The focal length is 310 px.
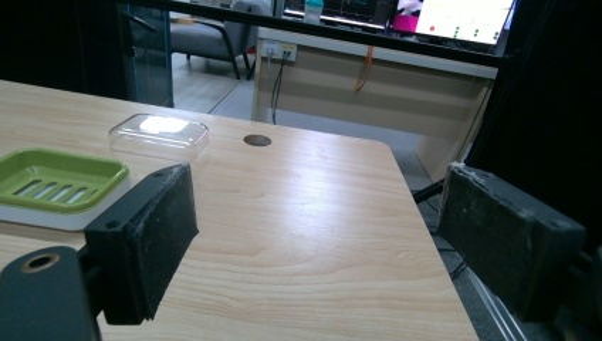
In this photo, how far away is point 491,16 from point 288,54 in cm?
106.3

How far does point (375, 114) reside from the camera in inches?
61.53

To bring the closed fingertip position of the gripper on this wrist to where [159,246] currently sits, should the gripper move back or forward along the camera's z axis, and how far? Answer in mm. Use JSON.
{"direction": "back", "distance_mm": 36}

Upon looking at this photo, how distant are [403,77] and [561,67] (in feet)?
1.967

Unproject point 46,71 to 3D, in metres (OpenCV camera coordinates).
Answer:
(-1.033, -0.400, 1.244)

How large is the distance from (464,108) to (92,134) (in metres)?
1.561

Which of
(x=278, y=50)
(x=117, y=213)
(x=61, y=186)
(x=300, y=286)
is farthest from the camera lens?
(x=278, y=50)

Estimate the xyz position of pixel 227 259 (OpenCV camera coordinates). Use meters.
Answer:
(-0.070, 0.087, 0.299)

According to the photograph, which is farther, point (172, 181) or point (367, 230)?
point (367, 230)

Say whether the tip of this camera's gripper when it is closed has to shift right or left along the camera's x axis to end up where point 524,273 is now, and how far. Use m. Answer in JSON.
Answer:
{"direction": "right", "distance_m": 0.043}

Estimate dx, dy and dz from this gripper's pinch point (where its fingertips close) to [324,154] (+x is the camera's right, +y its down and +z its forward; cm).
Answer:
(3.2, -3.4, 41.9)

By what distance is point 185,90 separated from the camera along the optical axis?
8.771ft

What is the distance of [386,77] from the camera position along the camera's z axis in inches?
58.06

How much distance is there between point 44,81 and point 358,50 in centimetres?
134.0

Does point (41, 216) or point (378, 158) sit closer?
point (41, 216)

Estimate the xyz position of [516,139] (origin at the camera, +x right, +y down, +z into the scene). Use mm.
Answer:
(819, -115, 1163)

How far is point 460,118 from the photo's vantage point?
154.7 cm

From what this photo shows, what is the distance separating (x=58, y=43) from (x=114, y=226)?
1565mm

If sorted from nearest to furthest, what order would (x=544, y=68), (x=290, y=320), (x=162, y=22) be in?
(x=290, y=320), (x=544, y=68), (x=162, y=22)

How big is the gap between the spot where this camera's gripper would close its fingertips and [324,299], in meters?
0.195

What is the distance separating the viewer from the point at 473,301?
1165 mm

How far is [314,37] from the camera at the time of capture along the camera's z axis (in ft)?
4.619

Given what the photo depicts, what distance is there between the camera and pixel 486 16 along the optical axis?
1.563m

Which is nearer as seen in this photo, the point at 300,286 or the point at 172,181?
the point at 172,181

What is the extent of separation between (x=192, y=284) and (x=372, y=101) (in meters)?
1.413

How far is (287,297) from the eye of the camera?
0.270 meters

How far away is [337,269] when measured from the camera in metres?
0.308
